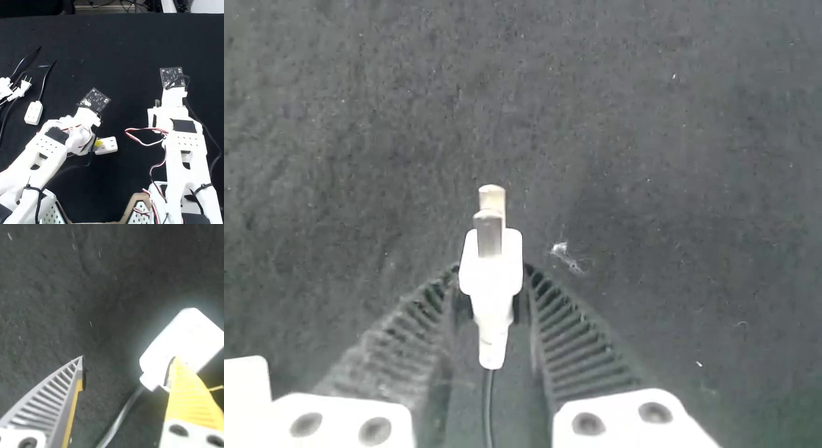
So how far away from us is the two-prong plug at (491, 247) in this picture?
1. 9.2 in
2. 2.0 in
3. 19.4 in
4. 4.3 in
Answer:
4
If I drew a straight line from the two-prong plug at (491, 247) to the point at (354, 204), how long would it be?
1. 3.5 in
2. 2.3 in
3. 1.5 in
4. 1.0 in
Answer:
1
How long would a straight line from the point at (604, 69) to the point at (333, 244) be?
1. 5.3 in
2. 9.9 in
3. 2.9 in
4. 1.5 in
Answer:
1
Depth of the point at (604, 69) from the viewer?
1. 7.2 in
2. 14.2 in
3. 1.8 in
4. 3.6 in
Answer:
1
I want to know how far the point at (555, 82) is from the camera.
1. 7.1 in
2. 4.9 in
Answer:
1
